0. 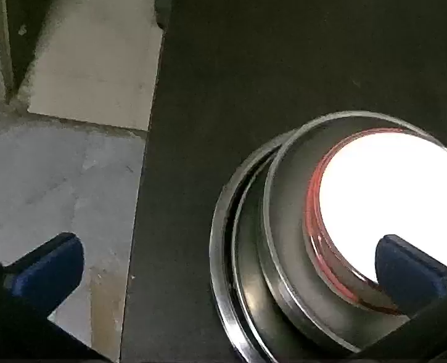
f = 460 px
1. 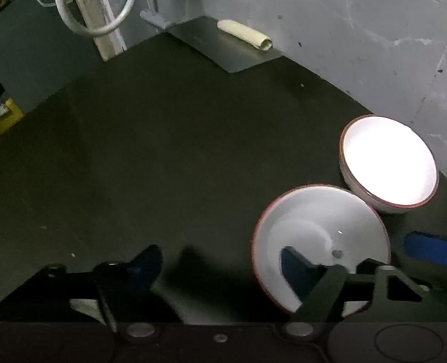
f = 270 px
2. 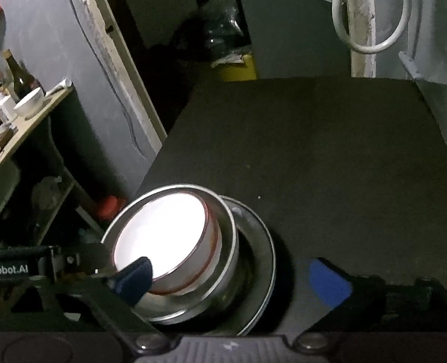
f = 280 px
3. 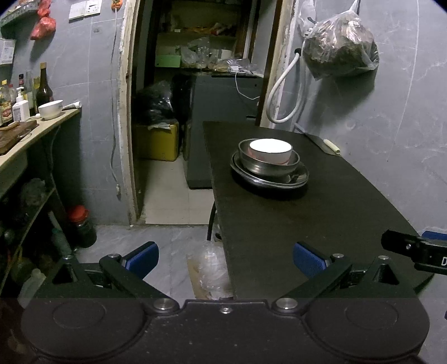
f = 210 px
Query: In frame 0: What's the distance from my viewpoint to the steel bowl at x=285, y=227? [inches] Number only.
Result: 7.5
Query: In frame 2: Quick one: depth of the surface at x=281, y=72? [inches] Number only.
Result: 43.1
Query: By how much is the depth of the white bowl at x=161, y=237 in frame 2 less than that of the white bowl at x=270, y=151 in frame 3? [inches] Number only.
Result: 7.0
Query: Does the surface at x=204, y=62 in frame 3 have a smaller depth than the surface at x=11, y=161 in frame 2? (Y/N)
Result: N
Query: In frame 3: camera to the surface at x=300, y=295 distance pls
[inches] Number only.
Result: 2.5
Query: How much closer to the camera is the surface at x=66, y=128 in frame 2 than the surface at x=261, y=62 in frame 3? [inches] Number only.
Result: 11.6
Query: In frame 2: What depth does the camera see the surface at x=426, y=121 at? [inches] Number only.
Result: 12.3
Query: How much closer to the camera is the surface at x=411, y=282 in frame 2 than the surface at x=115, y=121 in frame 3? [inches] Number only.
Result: 26.7
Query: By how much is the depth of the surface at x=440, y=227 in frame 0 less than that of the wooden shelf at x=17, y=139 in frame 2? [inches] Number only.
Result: 20.4
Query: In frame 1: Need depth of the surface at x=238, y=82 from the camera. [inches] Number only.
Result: 11.7
